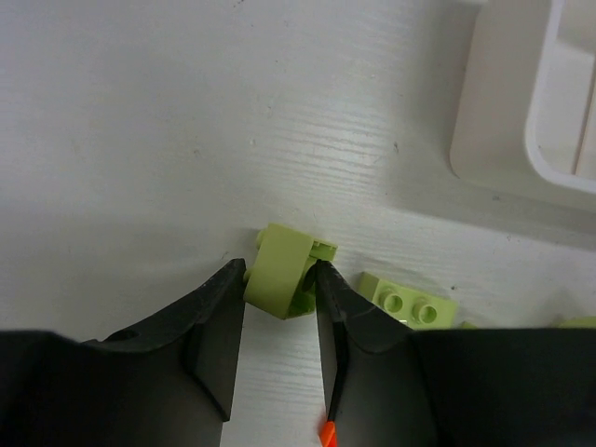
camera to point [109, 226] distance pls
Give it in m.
roughly 0.150 metres

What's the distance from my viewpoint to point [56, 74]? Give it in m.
roughly 0.144 metres

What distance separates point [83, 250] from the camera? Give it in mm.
roughly 149 millimetres

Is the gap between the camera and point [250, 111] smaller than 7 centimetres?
no

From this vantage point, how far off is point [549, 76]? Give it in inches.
roughly 6.9 inches

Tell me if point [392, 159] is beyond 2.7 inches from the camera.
yes

